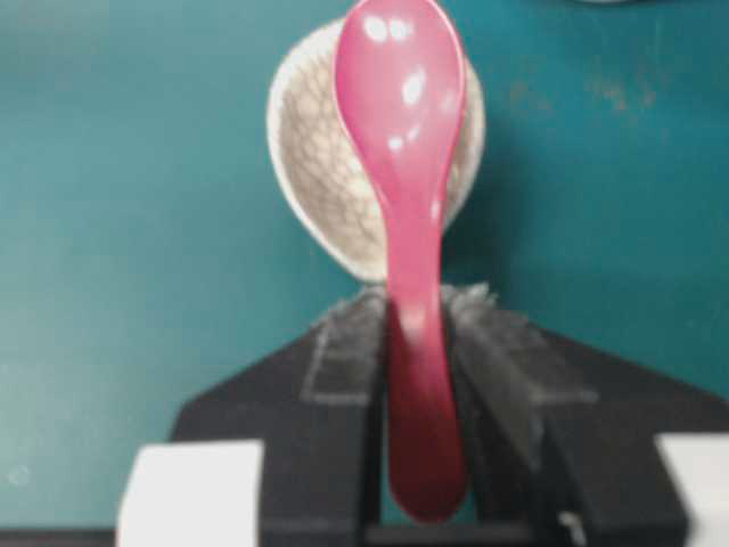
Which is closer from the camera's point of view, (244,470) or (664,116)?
(244,470)

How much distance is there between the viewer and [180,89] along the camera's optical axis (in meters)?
0.26

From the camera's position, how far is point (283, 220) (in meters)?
0.23

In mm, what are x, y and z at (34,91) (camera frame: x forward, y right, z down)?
(261, -115, -68)

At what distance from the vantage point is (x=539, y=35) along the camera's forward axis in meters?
0.26

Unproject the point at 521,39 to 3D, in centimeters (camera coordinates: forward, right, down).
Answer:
(26.4, 5.7, -8.7)

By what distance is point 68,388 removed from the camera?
0.677 feet

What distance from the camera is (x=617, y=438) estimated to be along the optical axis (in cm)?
8.3

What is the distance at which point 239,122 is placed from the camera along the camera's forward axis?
25.1cm

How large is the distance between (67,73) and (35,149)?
0.04 meters

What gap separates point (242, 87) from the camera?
0.26 metres

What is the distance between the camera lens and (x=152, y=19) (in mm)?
276

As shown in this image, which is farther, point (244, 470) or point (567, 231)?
point (567, 231)

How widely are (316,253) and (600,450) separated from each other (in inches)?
5.97

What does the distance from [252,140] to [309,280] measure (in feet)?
0.19

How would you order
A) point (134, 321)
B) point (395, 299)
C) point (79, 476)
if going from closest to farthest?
1. point (395, 299)
2. point (79, 476)
3. point (134, 321)

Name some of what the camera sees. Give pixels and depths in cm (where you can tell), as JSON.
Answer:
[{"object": "scoop", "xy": [400, 80]}, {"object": "handle", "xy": [417, 376], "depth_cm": 15.8}]

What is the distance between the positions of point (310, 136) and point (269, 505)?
169 mm
